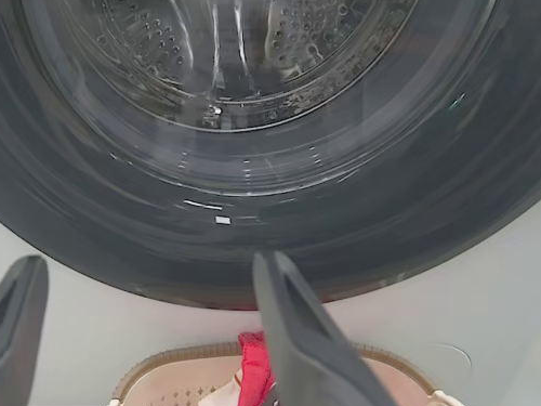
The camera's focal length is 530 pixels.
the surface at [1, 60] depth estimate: 314 mm
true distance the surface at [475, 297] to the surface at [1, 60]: 429 mm
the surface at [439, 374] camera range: 565 mm
